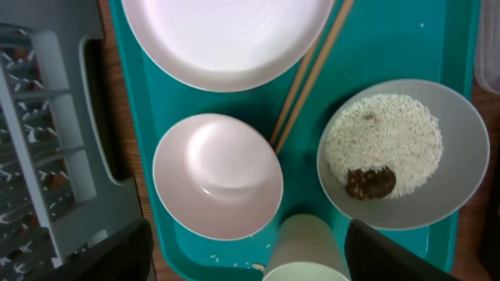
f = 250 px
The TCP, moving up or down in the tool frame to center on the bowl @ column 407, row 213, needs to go 7.1 cm down.
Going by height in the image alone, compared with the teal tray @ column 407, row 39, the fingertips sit lower.
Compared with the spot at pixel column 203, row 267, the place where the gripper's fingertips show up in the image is higher.
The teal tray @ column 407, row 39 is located 21.3 cm from the end effector's fingertips.
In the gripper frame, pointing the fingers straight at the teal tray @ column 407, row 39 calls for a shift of 13.2 cm right and 6.0 cm up.
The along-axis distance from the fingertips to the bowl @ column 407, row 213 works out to 9.3 cm.
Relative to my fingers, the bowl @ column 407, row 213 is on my right.
